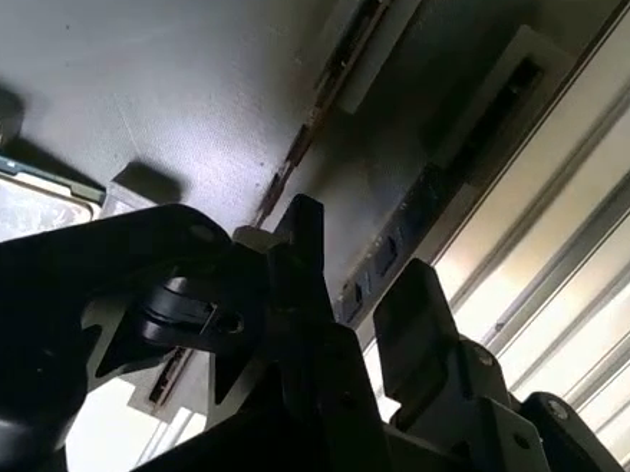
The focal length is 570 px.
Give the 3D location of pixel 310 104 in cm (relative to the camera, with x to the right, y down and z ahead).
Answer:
(-0.1, -3.4, 15.0)

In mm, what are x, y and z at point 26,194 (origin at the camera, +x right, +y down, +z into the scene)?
(-79, -11, 159)

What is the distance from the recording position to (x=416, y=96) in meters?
0.151

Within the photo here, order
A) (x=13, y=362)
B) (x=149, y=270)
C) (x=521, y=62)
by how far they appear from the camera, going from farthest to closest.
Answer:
(x=521, y=62)
(x=149, y=270)
(x=13, y=362)

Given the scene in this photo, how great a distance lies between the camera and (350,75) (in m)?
0.136

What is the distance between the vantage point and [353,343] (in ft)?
0.305

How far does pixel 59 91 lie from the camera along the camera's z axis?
154mm

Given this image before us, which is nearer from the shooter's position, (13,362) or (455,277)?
(13,362)

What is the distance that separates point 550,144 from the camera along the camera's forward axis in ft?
0.521

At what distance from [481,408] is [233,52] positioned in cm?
10.5

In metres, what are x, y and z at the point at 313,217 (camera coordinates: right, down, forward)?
(0.000, -0.004, 0.136)

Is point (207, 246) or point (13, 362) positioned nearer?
point (13, 362)

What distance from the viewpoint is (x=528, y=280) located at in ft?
0.579

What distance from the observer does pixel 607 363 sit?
7.40 inches

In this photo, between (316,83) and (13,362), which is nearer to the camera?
(13,362)

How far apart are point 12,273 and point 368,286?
3.87 inches

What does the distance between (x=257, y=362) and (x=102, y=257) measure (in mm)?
30

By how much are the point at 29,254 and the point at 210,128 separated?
0.079m

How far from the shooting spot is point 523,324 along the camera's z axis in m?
0.184

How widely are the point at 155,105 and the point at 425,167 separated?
0.242ft

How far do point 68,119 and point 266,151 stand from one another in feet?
0.177

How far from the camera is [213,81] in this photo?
151mm

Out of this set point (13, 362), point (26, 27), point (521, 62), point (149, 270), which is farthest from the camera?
point (26, 27)
